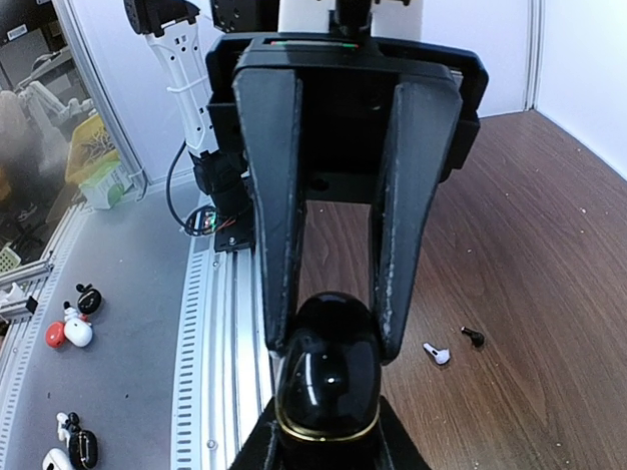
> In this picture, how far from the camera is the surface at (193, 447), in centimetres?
31.2 centimetres, roughly.
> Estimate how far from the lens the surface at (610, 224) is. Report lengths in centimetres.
That's 40.3 centimetres.
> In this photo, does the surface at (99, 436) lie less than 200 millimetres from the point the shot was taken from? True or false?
False
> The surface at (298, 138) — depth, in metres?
Looks like 0.089 metres.
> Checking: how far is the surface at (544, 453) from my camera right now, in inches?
About 9.2 inches.
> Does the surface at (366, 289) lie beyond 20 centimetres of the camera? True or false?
True
